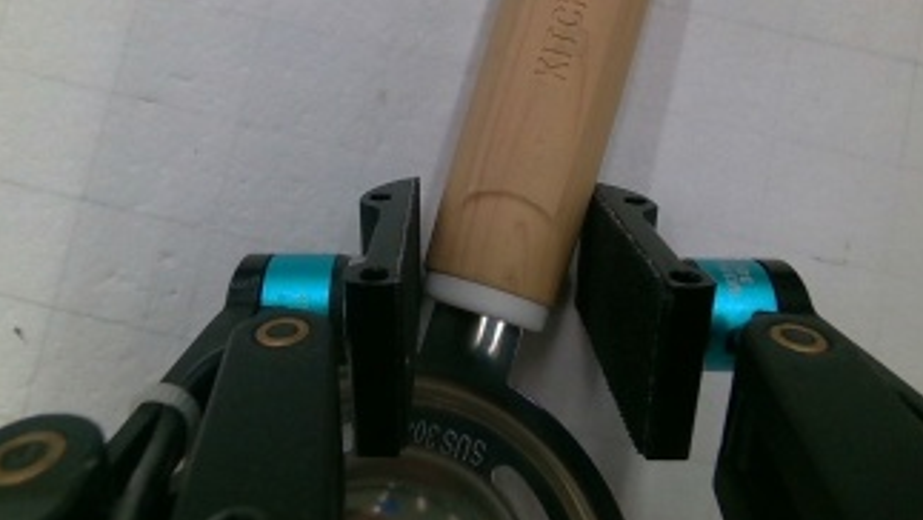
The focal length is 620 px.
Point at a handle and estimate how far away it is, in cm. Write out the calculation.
Location: (552, 47)
Opposite edges: (482, 58), (619, 99)
Size in pixels = √((619 − 482)² + (99 − 58)²) = 143 px
True size ≈ 2.1 cm
Depth = focal length × true size / size in pixels = 620 × 2.1 / 143 = 9.1 cm
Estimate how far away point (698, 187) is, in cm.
11.4
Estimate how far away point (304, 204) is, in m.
0.112
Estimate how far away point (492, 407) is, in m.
0.083
